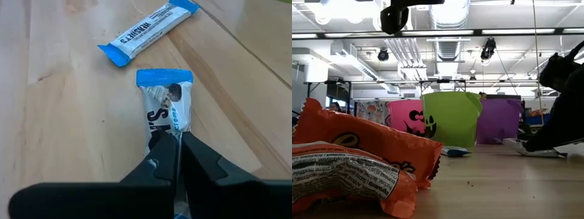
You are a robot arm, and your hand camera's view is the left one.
1. Which of pixel [258, 115] and pixel [118, 188] is at the front, depth-wise?
Pixel [118, 188]
2. How far away does pixel [71, 192] sit from the point where this was shot?
3.5 cm
3. What distance separates pixel [131, 192] from the camera?
3.4 cm
4. please estimate depth for pixel [152, 193]
3.4 cm
5. In the actual world, pixel [118, 188] is how far from pixel [140, 197]?
0.4 cm
6. Let me know the depth of pixel [140, 197].
3.4 cm
7. Pixel [258, 115] from pixel [152, 193], distance?
8.6 cm
